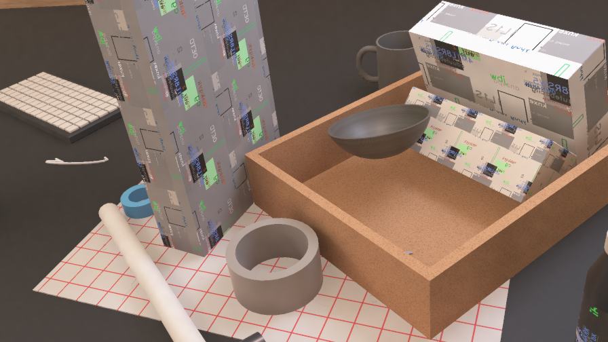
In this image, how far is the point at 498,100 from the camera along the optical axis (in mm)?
732

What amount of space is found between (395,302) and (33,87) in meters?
0.87

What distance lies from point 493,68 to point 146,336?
0.48 meters

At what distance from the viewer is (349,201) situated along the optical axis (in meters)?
0.75

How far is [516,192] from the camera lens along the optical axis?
64.4 centimetres

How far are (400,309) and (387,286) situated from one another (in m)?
0.03

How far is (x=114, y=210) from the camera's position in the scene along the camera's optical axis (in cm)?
75.6

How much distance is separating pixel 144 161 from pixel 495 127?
1.272 ft

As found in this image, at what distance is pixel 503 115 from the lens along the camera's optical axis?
746 millimetres

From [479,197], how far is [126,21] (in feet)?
1.45

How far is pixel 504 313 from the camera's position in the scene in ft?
1.89

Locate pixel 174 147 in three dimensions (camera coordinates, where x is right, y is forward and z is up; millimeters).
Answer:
(-132, 615, 24)

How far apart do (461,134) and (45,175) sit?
1.968 feet

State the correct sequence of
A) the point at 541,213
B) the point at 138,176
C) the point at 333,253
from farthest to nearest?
the point at 138,176 → the point at 333,253 → the point at 541,213

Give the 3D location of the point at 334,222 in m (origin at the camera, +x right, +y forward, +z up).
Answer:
(0.031, 0.615, -0.052)

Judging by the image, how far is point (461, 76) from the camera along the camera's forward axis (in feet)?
2.48

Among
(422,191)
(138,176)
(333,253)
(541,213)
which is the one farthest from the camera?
(138,176)

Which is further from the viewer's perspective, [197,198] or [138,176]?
[138,176]

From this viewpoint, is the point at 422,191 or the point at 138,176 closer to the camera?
the point at 422,191

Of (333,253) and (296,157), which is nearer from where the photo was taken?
(333,253)

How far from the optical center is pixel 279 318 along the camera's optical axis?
605mm

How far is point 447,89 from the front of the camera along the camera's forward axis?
80.1 cm

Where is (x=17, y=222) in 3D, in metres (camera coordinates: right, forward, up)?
(-0.379, 0.803, -0.069)
